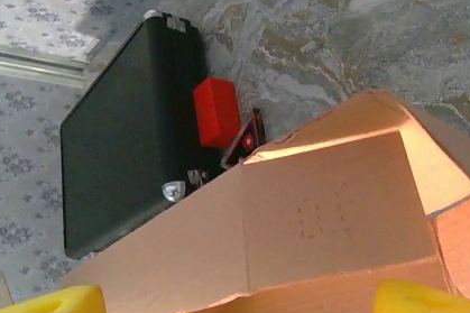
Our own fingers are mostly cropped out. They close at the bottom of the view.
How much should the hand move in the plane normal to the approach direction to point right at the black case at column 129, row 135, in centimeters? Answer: Move 10.9 cm left and 11.9 cm down.
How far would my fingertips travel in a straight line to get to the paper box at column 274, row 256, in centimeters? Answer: The paper box at column 274, row 256 is 2.0 cm away.
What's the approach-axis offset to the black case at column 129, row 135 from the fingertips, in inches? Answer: I'd say 13.5 in.
